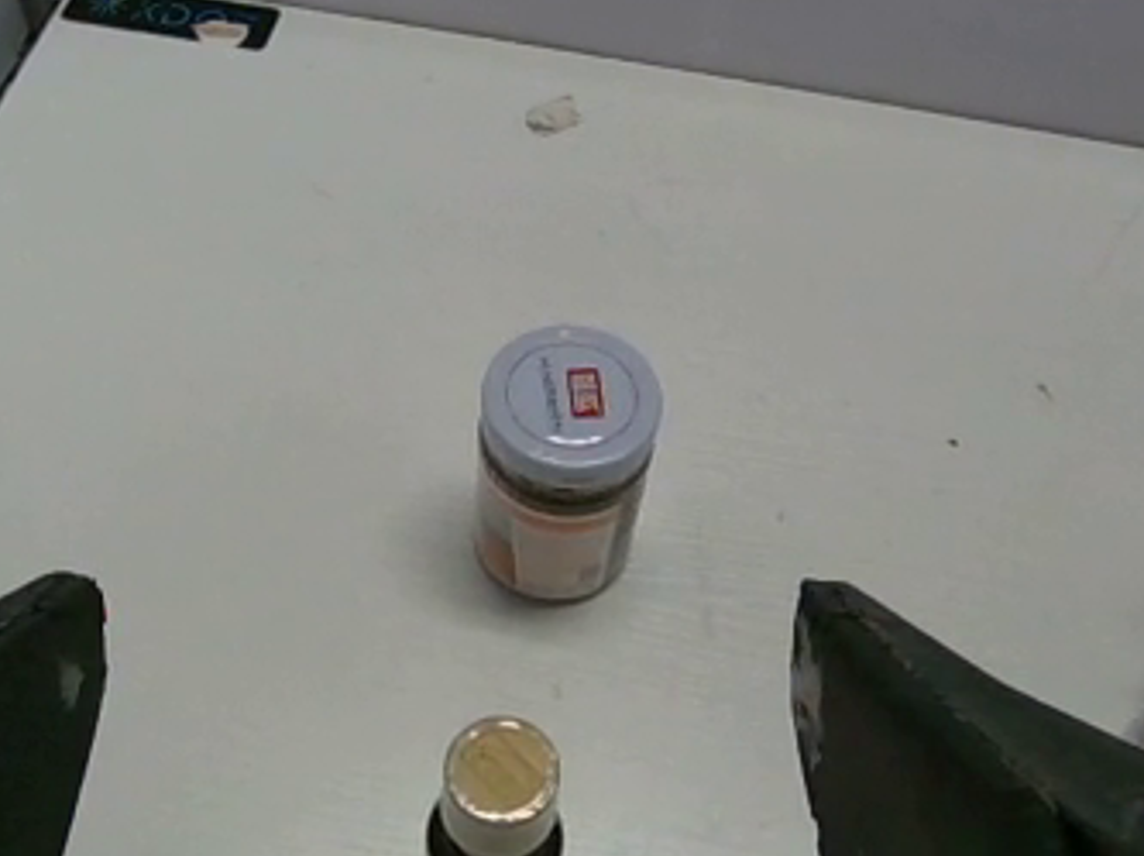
Q: Could you tell me the width of the squat white-lidded jar at (572,407), in m?
A: 0.056 m
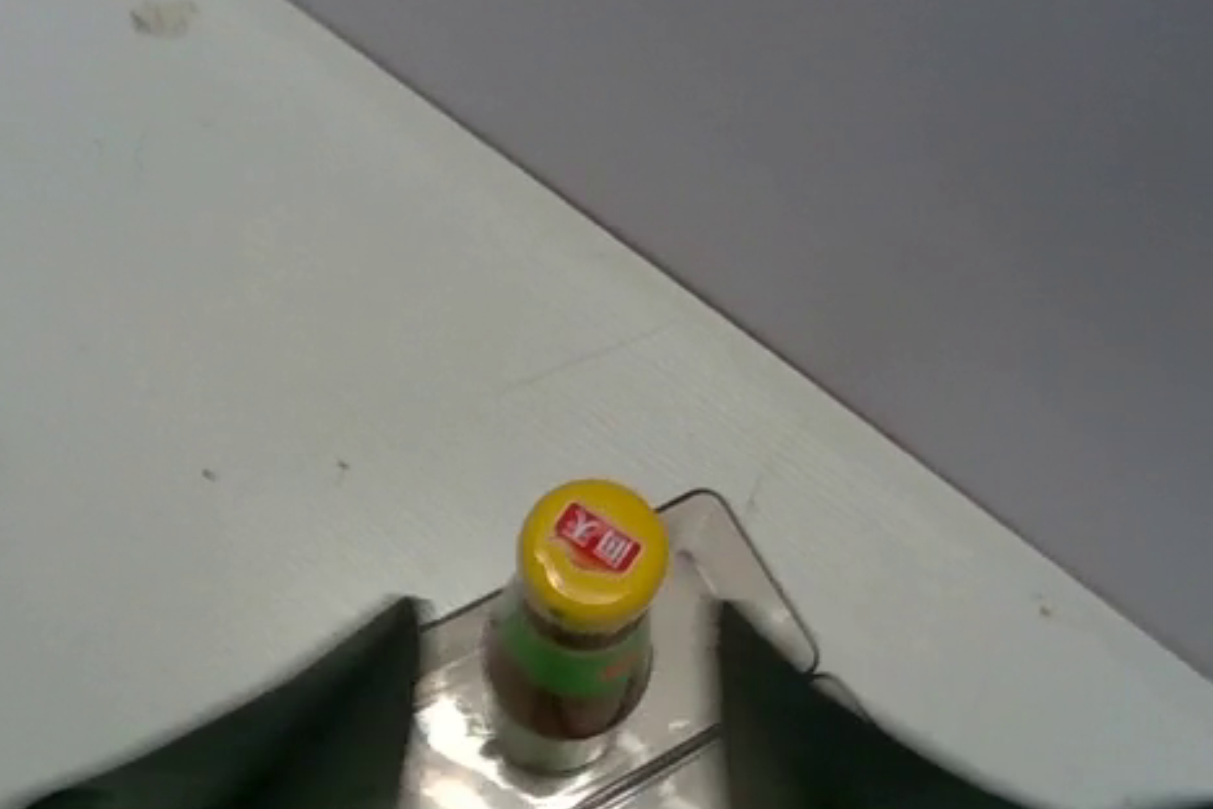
Q: Could you tell me the width of the yellow cap at (592,540), in m?
A: 0.032 m
